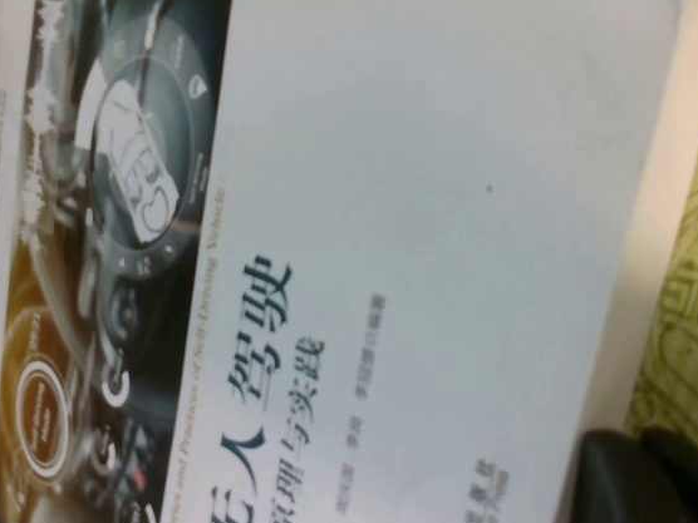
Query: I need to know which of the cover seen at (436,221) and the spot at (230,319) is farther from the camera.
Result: the spot at (230,319)
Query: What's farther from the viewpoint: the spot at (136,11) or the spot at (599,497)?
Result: the spot at (136,11)
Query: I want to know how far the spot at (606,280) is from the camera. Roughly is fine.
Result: 108 millimetres
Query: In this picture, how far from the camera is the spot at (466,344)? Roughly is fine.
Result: 122 millimetres
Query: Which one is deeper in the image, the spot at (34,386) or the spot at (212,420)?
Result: the spot at (34,386)
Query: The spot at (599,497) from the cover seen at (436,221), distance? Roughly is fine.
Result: 49 millimetres
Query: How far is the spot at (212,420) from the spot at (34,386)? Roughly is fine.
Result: 85 millimetres
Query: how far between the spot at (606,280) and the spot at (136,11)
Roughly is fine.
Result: 133 millimetres
